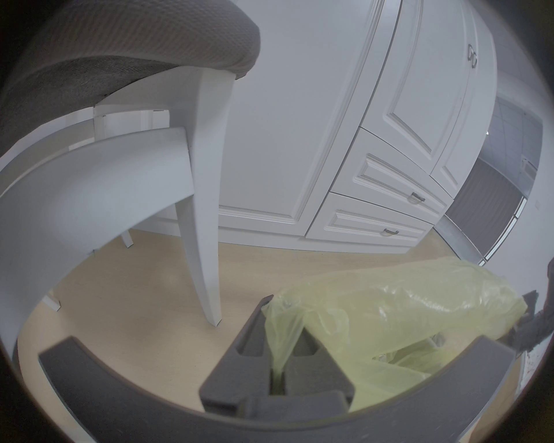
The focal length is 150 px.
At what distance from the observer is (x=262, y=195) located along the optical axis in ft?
1.245

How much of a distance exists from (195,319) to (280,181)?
0.393 m

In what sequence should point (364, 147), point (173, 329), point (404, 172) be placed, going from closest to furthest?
point (173, 329) → point (364, 147) → point (404, 172)

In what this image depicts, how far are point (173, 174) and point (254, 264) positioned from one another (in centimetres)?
43.0

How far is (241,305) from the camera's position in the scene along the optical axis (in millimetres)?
351

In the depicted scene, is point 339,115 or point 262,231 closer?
point 339,115

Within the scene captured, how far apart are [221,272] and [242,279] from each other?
0.064 m

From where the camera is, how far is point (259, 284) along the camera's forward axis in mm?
415

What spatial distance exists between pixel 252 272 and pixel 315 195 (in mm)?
290

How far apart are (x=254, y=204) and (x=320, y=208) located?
0.191 metres

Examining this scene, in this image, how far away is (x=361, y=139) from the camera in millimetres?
301

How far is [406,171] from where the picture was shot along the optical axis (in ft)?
1.202

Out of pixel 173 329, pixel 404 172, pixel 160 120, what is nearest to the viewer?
pixel 160 120

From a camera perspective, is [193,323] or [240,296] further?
[240,296]

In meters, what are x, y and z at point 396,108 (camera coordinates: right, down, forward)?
(0.296, -0.280, 0.249)

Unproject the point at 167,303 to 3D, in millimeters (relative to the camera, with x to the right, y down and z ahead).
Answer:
(-271, 203, 290)

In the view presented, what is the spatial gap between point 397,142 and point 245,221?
0.486 meters

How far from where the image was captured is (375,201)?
1.426ft

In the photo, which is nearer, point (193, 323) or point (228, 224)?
point (193, 323)

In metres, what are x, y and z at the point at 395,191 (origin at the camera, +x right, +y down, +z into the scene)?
(0.397, -0.104, 0.415)

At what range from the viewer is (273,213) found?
423 mm

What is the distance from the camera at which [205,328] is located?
0.922 ft

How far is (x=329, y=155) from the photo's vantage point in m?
0.325
